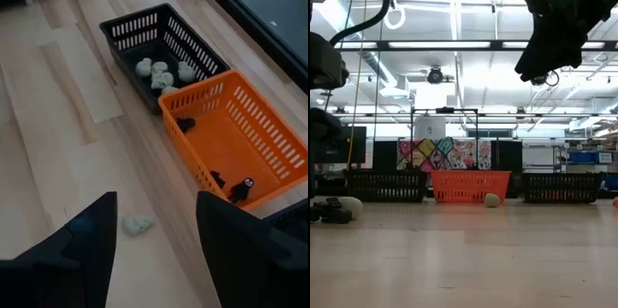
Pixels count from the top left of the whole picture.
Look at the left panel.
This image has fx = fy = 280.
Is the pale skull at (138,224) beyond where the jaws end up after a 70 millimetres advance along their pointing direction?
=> Yes.
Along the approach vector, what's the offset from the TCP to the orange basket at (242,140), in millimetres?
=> 245 millimetres.
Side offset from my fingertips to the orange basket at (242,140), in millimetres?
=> 135 millimetres to the right.
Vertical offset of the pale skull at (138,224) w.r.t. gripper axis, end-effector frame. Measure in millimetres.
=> 120 millimetres down.
